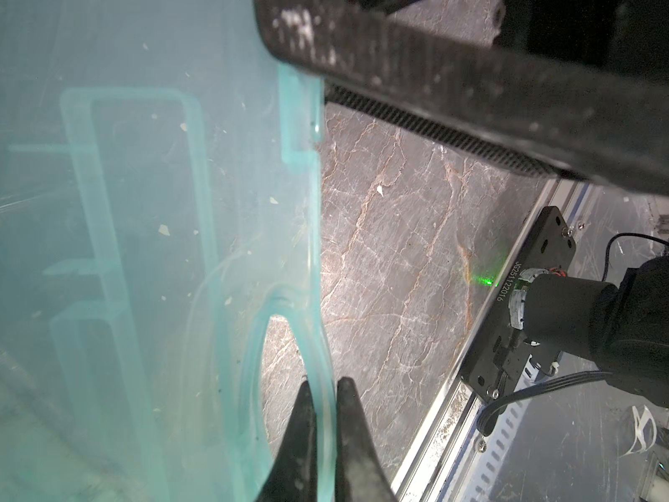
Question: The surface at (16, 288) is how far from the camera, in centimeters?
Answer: I'd estimate 11.5 cm.

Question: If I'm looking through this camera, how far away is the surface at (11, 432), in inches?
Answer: It's 4.7 in away.

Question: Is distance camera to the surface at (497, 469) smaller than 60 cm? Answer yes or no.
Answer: yes

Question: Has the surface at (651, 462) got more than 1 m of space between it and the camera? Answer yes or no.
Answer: no

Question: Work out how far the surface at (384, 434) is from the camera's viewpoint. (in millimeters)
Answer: Close to 219 mm.

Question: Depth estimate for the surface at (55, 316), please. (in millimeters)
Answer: Approximately 122 mm.

